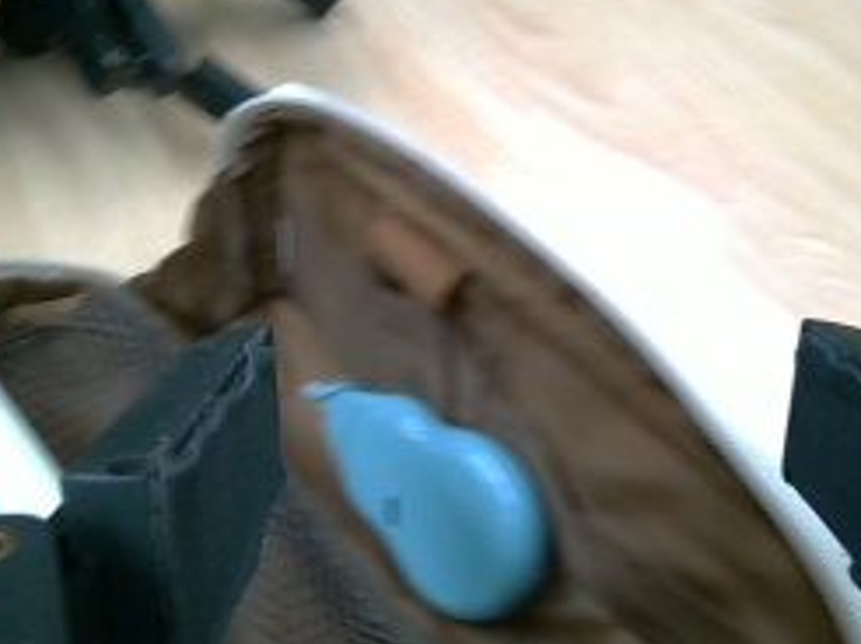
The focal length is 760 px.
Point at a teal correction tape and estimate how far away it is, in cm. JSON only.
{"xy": [439, 488], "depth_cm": 19.7}
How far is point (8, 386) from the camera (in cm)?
18.1
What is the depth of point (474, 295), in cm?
17.8
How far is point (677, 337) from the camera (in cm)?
26.5
